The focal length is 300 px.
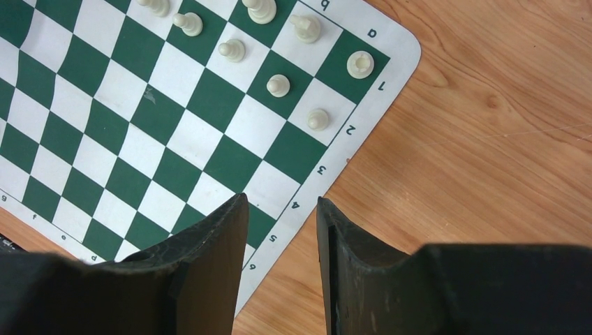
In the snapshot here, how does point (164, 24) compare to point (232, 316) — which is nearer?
point (232, 316)

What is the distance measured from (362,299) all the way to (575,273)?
30mm

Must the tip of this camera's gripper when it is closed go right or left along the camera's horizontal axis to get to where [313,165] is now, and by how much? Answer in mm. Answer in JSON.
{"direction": "right", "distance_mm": 22}

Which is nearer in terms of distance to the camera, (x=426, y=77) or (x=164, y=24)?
(x=426, y=77)

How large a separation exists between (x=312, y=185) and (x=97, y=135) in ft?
0.635

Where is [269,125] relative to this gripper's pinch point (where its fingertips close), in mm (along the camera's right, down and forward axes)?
(-12, -49, 80)

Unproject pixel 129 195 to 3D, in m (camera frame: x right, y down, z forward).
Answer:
(-0.149, 0.027, 0.272)

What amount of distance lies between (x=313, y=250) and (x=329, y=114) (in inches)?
4.48

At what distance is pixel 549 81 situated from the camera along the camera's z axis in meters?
0.187

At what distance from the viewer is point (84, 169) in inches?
10.78

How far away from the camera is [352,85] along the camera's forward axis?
21.0 centimetres

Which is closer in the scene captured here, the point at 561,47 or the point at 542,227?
the point at 561,47

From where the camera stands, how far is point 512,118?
197 millimetres

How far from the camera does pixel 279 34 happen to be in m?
0.210

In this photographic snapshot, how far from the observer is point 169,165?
0.255 m

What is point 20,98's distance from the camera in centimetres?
26.7

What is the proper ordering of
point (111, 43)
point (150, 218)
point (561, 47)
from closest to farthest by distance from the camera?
point (561, 47) → point (111, 43) → point (150, 218)

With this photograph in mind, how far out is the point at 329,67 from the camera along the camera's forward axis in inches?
8.24

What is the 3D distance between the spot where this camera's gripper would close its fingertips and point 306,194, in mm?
90

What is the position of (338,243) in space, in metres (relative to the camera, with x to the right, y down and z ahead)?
(0.013, 0.022, 0.086)

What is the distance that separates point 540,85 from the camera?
189 millimetres

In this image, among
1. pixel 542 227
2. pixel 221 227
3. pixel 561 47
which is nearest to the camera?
pixel 221 227

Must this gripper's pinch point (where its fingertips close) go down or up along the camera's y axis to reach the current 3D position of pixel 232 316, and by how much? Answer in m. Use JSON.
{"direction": "down", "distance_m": 0.040}

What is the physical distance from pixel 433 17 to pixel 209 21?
0.153m

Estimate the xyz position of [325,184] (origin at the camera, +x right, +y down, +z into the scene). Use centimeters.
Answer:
(2.5, 1.4, 23.3)

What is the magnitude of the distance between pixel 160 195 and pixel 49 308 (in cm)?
24.8

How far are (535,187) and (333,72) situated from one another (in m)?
0.161
